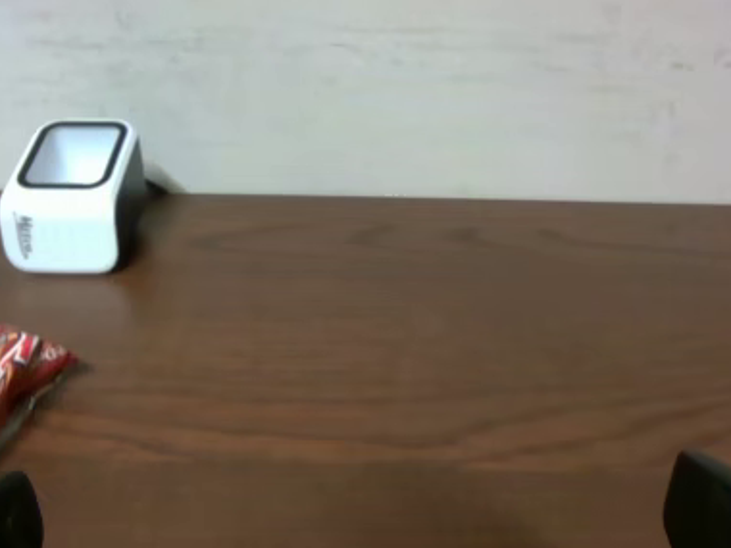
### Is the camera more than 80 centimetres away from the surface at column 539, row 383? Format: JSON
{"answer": false}

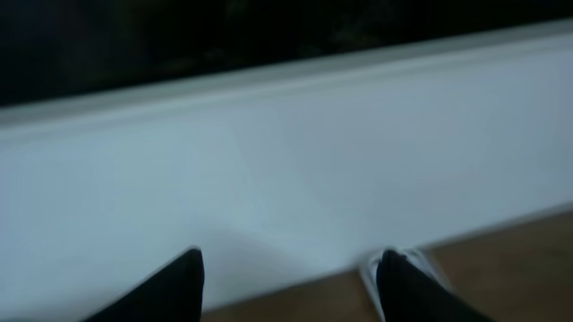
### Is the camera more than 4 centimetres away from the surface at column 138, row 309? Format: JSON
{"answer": true}

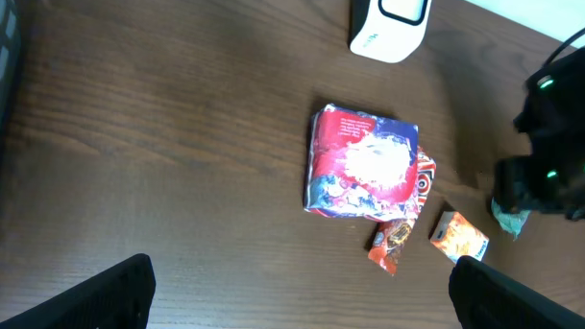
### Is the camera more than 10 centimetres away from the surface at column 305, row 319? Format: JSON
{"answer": true}

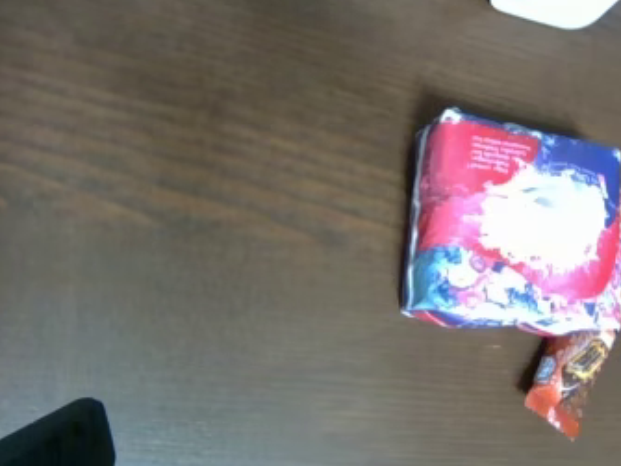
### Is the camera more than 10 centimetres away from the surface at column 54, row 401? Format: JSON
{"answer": true}

